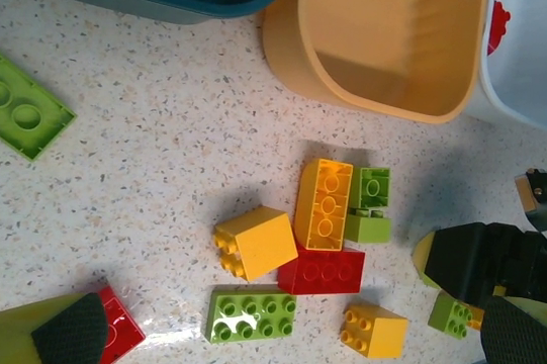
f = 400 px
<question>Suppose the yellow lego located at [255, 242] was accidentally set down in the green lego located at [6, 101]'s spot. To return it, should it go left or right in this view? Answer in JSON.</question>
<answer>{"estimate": "right"}</answer>
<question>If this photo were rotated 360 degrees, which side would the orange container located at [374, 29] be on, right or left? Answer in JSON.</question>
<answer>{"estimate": "right"}</answer>
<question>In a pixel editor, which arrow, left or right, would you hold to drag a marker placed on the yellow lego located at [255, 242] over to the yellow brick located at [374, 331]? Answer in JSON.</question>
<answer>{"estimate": "right"}</answer>
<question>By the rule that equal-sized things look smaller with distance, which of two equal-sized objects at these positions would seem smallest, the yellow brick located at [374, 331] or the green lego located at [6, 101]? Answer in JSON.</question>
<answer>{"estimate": "the yellow brick"}</answer>
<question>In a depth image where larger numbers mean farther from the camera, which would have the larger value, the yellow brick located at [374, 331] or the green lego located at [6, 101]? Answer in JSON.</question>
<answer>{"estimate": "the yellow brick"}</answer>
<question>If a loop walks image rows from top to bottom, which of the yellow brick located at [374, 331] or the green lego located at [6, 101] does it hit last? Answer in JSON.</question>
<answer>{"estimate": "the yellow brick"}</answer>
